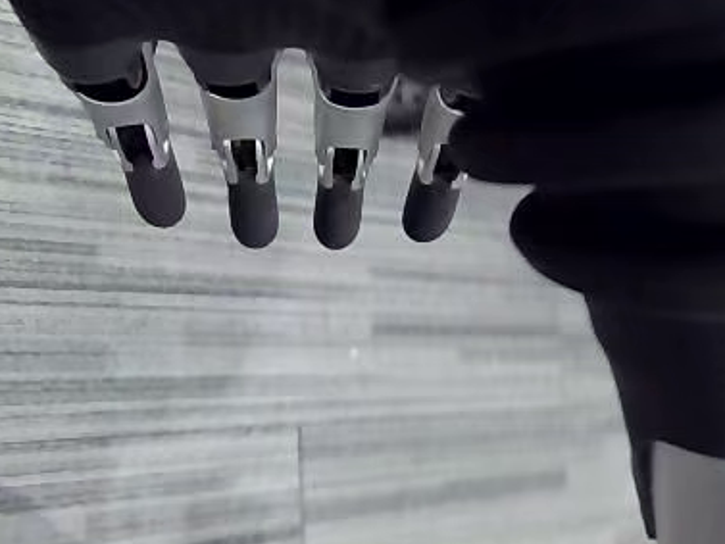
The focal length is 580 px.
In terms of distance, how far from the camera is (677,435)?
0.305ft

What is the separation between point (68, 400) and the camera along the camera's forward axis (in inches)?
20.02

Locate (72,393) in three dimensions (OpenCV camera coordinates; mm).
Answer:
(-259, 109, 511)

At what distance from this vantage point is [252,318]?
60.2 centimetres

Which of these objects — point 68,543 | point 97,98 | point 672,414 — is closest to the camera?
point 672,414

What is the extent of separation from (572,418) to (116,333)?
599mm

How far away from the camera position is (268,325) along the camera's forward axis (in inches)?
23.95

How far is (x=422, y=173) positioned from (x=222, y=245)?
458 mm

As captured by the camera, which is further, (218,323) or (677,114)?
(218,323)

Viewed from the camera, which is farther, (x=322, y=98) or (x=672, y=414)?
(x=322, y=98)

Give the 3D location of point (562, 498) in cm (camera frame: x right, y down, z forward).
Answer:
(27.0, 30.7, 76.0)

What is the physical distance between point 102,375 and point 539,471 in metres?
0.550

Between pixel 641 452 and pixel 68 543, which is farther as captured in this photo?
pixel 68 543

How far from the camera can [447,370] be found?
70.6 cm

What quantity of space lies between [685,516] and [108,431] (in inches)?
20.42

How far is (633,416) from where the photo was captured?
0.100 m

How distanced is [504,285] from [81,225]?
0.511 metres

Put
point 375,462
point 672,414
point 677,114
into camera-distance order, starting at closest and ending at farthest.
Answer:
point 677,114 < point 672,414 < point 375,462

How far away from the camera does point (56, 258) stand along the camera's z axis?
0.527 m

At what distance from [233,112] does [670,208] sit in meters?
0.103

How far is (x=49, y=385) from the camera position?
50.5cm

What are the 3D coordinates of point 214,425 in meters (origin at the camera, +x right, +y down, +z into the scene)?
(-0.147, 0.153, 0.562)

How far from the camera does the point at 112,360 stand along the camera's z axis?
0.532m
